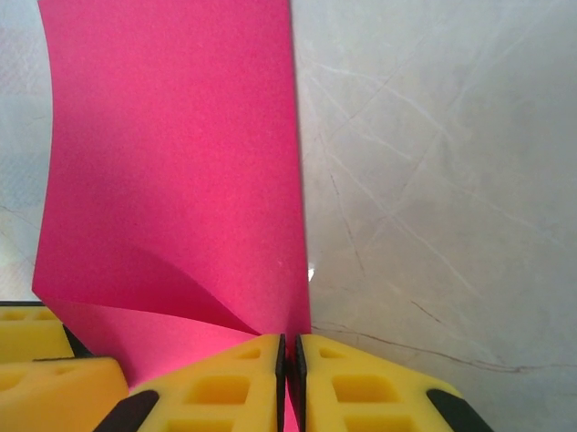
What is the depth separation between the spot at (177, 409) and the sheet at (171, 152), the farther of the two (m)? A rough figure will do. -> Depth difference is 0.04 meters.
What is the depth separation between the spot at (535, 406) and the spot at (174, 137), the farther of the two (m)? A rough figure will do. -> Depth difference is 0.03 meters.
What is the depth separation between the spot at (508, 378) and the spot at (150, 220), the farther of the two (m)? A rough figure will do. -> Depth difference is 0.04 meters.
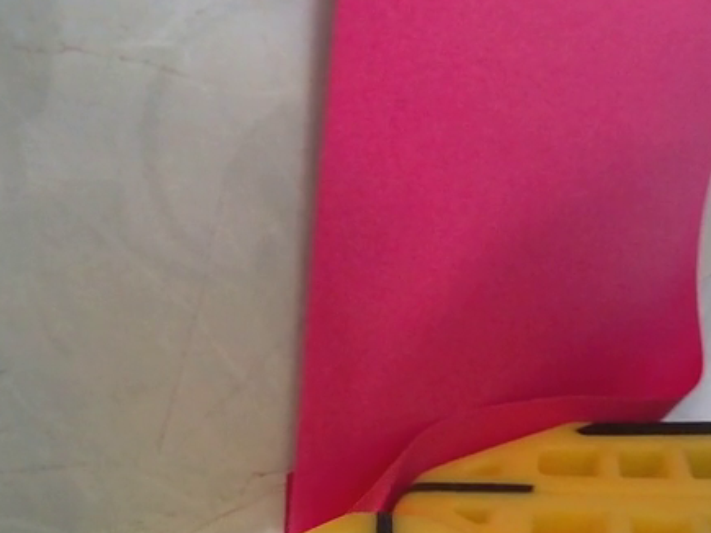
What is the depth separation between the plane at (522, 159) and the spot at (700, 180), the farther of the two (m)? A rough figure will do. -> Depth difference is 0.03 meters.
What is the depth separation between the spot at (12, 216) and the spot at (600, 313), the farther of the two (m)? A rough figure will do. -> Depth difference is 0.06 meters.
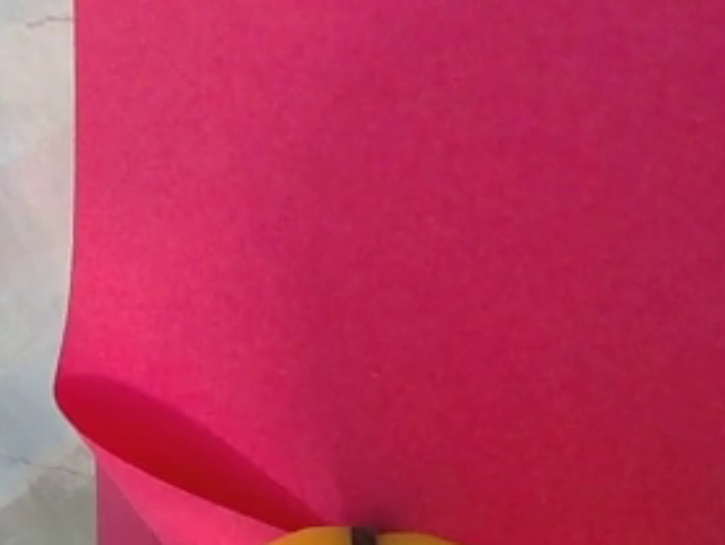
What is the depth separation between the spot at (572, 415) and the spot at (74, 389), the farther of the two (m)? A rough figure will do. -> Depth difference is 0.04 meters.
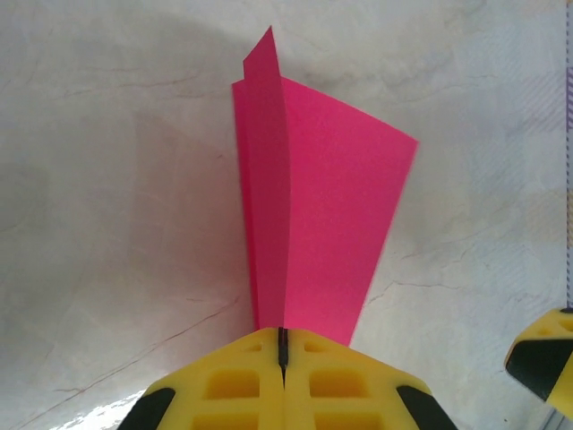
What is the depth separation between the spot at (49, 65) and the spot at (395, 362), the farther of the two (m)? A rough figure will do. -> Depth difference is 0.12 meters.
